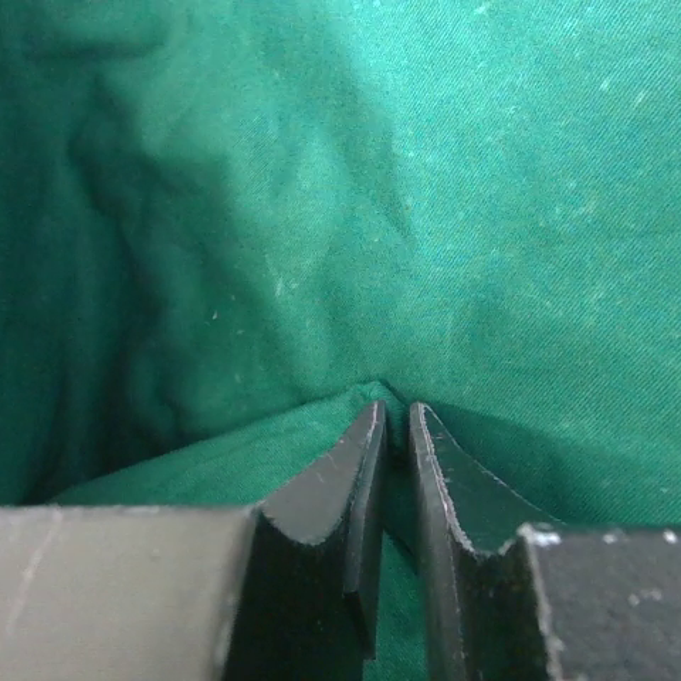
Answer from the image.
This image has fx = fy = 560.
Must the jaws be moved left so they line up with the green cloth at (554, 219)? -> no
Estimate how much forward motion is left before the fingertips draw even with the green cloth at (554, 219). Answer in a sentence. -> The axial distance from the jaws to the green cloth at (554, 219) is 0.023 m.
